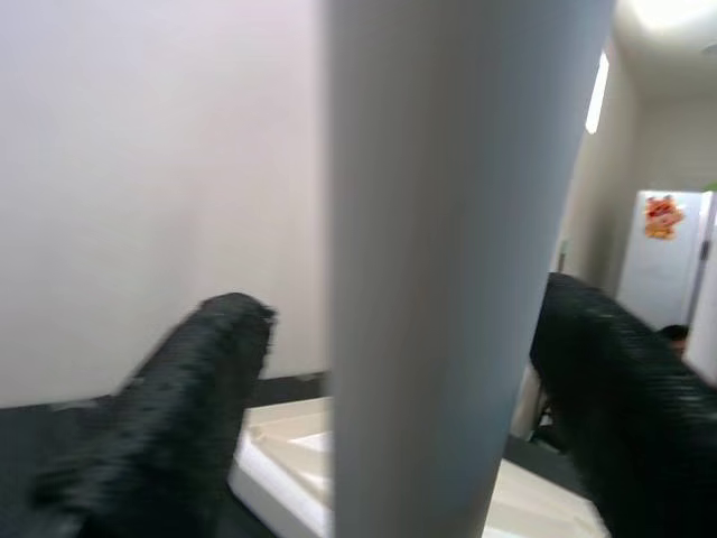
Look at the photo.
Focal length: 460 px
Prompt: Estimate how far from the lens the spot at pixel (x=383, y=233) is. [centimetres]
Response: Approximately 6.3 cm.

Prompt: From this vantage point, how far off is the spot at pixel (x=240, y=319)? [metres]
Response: Approximately 0.087 m.

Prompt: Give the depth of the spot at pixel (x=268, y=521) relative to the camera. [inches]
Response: Approximately 19.2 in.

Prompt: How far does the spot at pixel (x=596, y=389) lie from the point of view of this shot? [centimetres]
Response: Approximately 7.1 cm.

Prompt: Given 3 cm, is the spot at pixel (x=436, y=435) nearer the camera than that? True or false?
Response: False.

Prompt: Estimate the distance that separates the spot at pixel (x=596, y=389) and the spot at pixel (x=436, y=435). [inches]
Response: Approximately 1.0 in.

